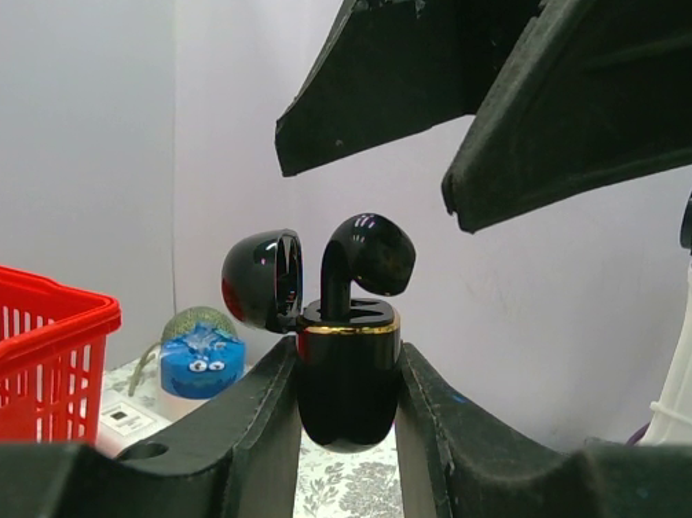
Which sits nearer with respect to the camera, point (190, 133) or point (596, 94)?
point (596, 94)

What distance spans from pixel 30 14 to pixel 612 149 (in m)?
0.792

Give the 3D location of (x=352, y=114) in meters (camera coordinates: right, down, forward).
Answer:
(0.002, -0.048, 0.183)

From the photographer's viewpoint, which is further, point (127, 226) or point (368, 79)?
point (127, 226)

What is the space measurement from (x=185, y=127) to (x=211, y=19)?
177 mm

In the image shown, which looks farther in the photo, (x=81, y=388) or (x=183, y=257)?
(x=183, y=257)

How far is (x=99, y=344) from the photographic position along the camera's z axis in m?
0.478

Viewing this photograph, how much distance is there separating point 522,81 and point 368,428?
0.080m

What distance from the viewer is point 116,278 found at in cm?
89.1

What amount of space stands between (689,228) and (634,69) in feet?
1.216

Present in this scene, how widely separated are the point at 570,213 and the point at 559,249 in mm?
50

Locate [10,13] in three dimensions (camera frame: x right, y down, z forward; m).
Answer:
(-0.408, -0.299, 0.671)

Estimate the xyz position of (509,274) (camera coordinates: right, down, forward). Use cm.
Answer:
(23.2, 2.2, 76.1)

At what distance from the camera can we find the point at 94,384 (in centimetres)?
48.7

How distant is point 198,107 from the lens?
0.916 meters

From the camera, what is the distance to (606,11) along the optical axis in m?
0.100

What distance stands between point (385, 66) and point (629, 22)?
93 millimetres

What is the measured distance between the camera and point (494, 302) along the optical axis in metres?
0.778

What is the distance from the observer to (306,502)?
59.9 cm

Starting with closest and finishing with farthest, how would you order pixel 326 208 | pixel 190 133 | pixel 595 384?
pixel 595 384
pixel 326 208
pixel 190 133

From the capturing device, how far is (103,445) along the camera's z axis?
0.617 m

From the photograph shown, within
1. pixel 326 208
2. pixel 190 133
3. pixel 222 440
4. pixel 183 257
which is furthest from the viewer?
pixel 183 257

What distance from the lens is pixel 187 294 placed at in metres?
1.014
